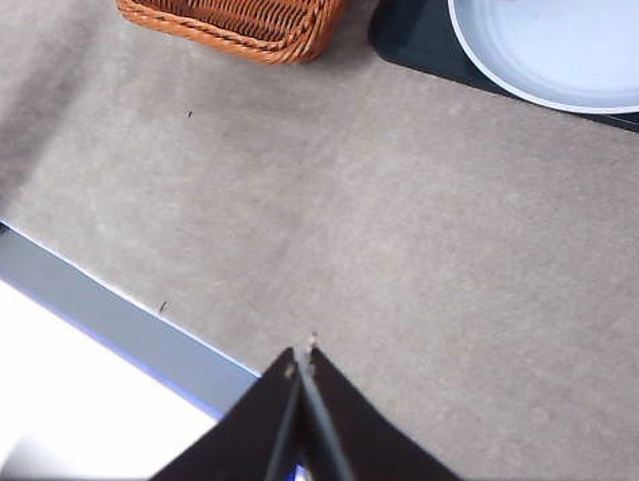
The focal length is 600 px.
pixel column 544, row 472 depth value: 12.6 inches
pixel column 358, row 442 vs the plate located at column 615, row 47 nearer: pixel column 358, row 442
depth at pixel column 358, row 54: 17.3 inches
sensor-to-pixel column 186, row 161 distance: 18.7 inches
